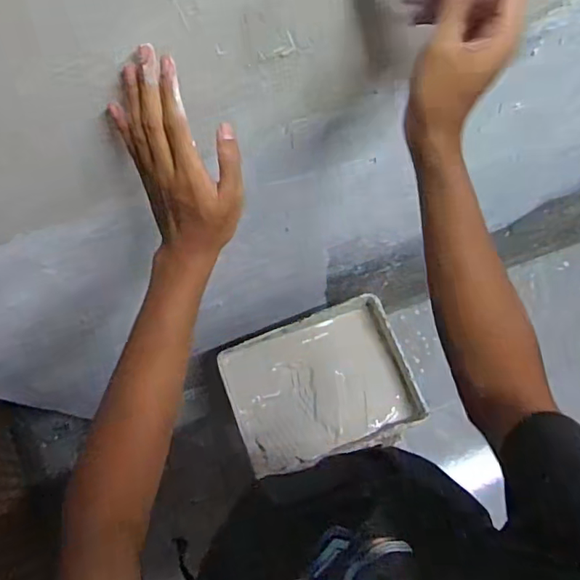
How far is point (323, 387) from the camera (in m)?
1.044
